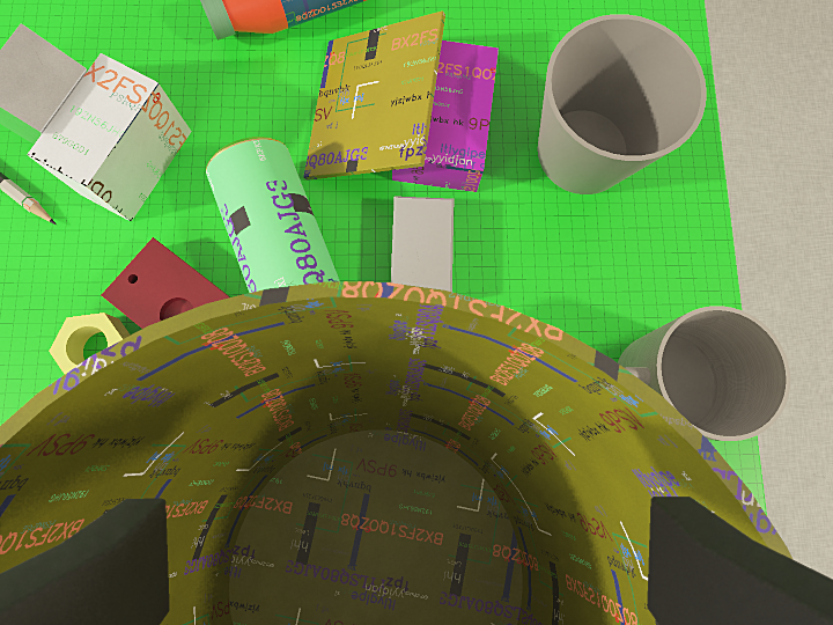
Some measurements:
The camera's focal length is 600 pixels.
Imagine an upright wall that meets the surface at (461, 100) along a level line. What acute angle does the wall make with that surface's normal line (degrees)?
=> 0 deg
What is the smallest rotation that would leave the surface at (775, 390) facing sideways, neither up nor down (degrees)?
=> 2 deg
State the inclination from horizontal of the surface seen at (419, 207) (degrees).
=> 0 deg
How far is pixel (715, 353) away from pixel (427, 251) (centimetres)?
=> 19.1 cm
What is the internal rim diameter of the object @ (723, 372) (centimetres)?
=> 6.7 cm
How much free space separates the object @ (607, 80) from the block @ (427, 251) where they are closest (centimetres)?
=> 6.6 cm
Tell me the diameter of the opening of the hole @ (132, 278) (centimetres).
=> 0.6 cm
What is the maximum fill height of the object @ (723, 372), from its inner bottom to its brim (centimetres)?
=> 6.7 cm
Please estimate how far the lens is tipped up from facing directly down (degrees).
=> 11 deg
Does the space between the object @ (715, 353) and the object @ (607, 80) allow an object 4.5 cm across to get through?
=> Yep
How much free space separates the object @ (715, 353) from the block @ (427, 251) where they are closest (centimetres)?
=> 8.7 cm
